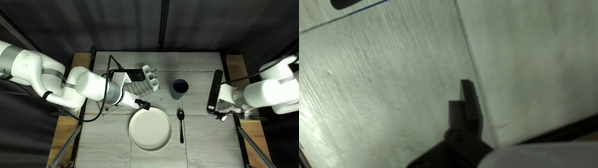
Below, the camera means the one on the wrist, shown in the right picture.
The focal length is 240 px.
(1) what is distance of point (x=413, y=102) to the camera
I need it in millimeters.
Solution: around 390 mm
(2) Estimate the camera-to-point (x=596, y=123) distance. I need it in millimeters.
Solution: around 438 mm
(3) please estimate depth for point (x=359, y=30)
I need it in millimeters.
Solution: around 342 mm
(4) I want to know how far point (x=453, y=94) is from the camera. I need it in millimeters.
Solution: around 397 mm
